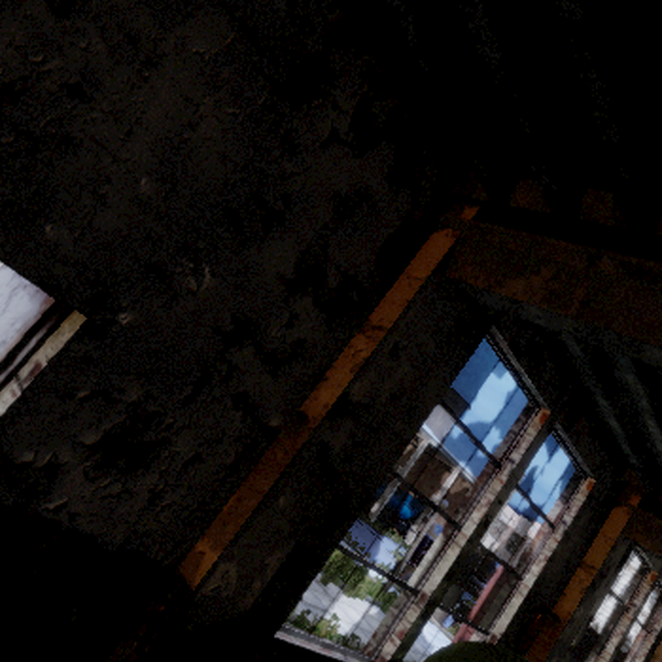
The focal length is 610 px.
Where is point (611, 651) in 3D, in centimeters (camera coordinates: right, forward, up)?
(485, 1036, -548)

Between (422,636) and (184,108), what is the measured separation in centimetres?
1727

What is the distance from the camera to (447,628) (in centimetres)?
2092

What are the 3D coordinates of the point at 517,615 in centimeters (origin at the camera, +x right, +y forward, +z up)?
(234, 756, -353)

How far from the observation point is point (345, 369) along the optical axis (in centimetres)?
429

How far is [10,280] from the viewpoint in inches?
158

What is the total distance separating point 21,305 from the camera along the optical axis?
366 cm

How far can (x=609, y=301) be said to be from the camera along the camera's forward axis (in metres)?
3.49

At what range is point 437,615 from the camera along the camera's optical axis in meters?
21.5

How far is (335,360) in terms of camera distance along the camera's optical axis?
4.39 metres

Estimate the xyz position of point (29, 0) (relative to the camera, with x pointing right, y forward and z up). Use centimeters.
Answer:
(-130, 265, 144)

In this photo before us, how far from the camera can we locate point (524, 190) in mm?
4066

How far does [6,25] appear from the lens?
104 inches

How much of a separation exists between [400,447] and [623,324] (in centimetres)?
229
